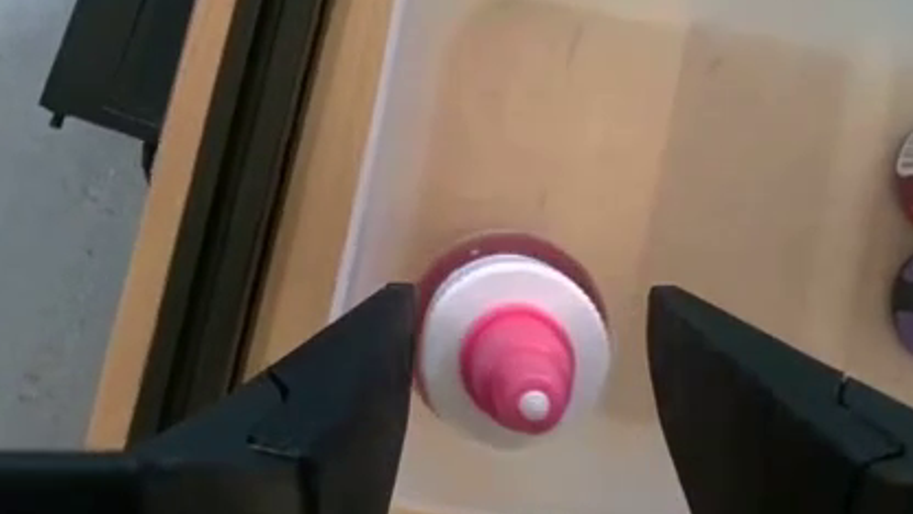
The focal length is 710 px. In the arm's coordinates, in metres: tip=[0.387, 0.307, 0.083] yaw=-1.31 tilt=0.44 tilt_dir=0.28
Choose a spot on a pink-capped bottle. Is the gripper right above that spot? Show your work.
Pink-capped bottle: pixel (512, 343)
Going straight down, the gripper lands at: (528, 315)
Gap right in the picture: about -0.004 m
Gap up in the picture: about -0.002 m
Picture right, in the arm's axes = (cos(yaw), sin(yaw)) = (cos(-1.31), sin(-1.31)) = (0.258, -0.966)
Picture up, in the arm's axes = (-sin(yaw), cos(yaw)) = (0.966, 0.258)
Move = gap right * picture right + gap up * picture up = -0.004 * (0.258, -0.966) + (-0.002) * (0.966, 0.258) = (-0.003, 0.003) m
Target = tip + move = (0.387, 0.307) + (-0.003, 0.003) = (0.384, 0.310) m
Length of the move = sqrt((-0.003)^2 + 0.003^2) = 0.004 m
Lined up (within 0.02 m)? 0.004 < 0.02, so yes
